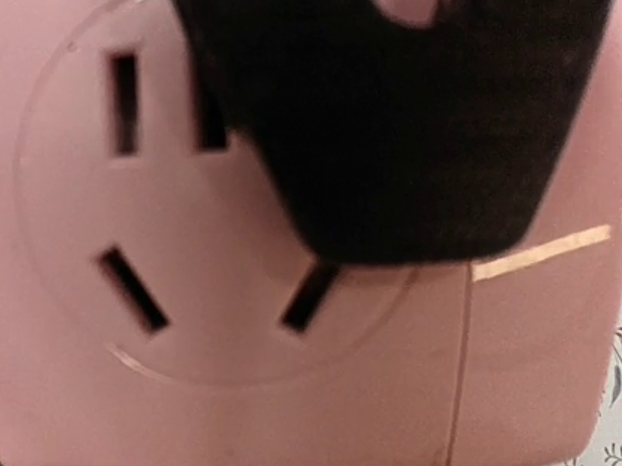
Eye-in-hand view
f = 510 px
Guess how far the spot at 65,81 is from the lens. -> about 3.7 cm
How far away does the spot at 476,61 sit from the point where this was shot? -> about 3.5 cm
In three-dimensional space, how far apart are the spot at 210,262 and the spot at 178,368? -> about 1.1 cm
How far into the scene is the spot at 320,345, counting from the camera? -> about 4.4 cm
How far does the spot at 210,262 lie from the point of view of this shot? -> about 4.2 cm
The spot at 14,64 — depth? -> about 3.7 cm
What's the range from the camera to the spot at 178,368? -> about 4.4 cm
